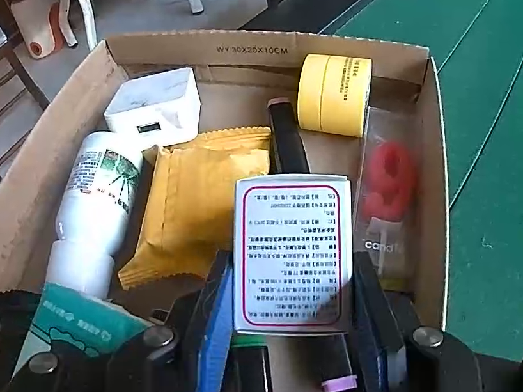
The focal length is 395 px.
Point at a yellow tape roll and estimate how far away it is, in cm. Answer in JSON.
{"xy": [334, 94], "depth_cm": 18.0}
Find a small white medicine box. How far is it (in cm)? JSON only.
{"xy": [293, 253], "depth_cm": 11.0}
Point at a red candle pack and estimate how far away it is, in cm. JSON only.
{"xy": [390, 187], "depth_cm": 17.4}
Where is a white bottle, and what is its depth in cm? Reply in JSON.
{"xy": [95, 206], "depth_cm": 15.4}
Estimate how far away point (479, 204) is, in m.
0.180
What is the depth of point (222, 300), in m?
0.094
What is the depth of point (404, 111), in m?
0.203
